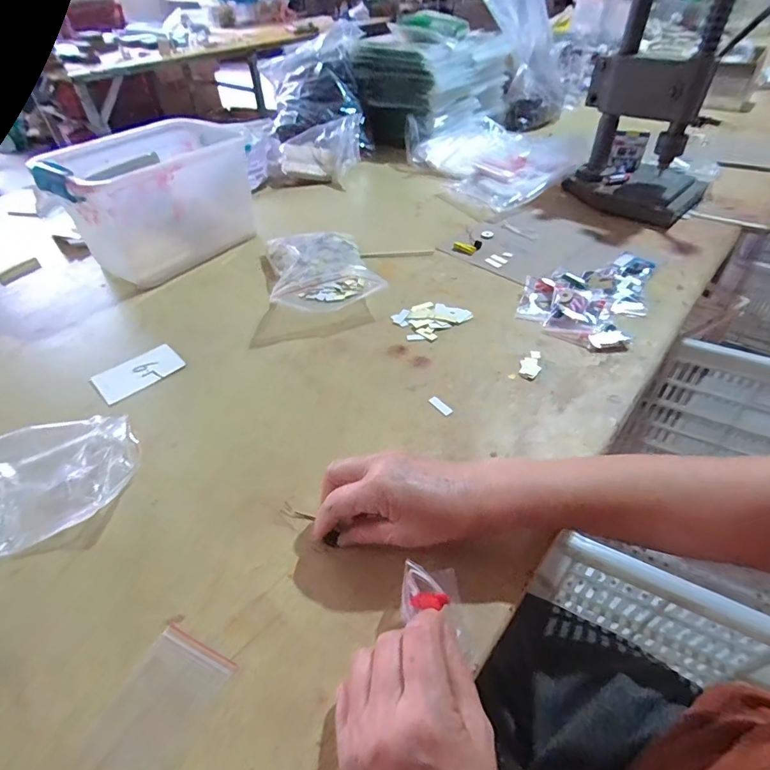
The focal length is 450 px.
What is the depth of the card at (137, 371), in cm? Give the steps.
Edge pixels: (98, 393), (177, 354)
Real size ≈ 10.6 cm
Apparent size = √((177 - 98)² + (393 - 354)²) = 88 px
Depth = focal length × real size / apparent size = 450 × 10.6 / 88 = 54.2 cm
